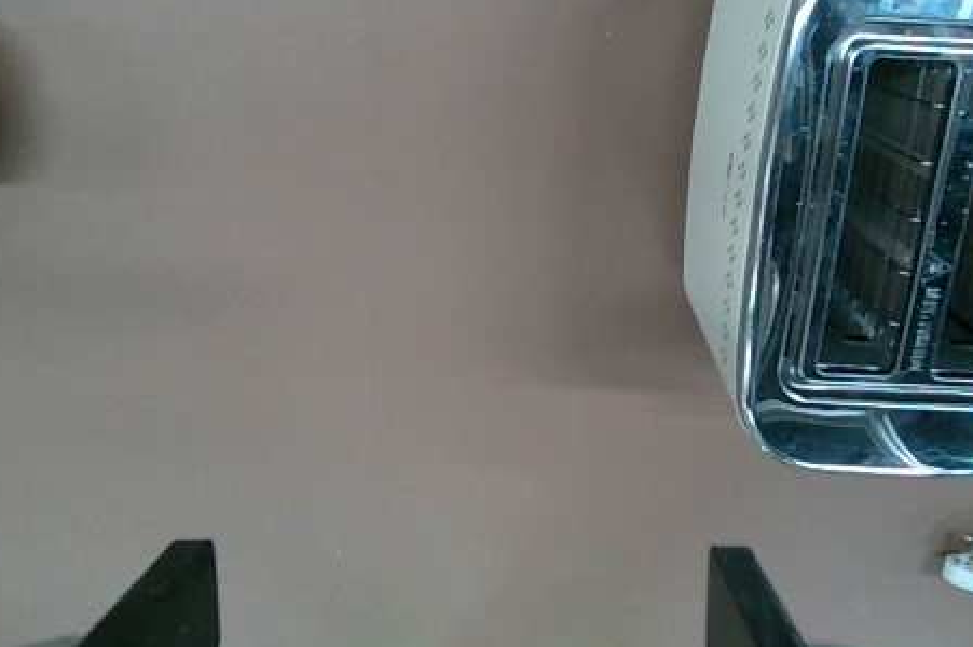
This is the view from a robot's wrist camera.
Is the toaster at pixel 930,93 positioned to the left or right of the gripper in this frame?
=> Right
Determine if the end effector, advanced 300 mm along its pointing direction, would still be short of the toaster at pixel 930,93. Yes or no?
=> No
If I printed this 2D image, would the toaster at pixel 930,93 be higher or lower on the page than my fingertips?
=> Higher
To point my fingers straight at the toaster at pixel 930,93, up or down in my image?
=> Up
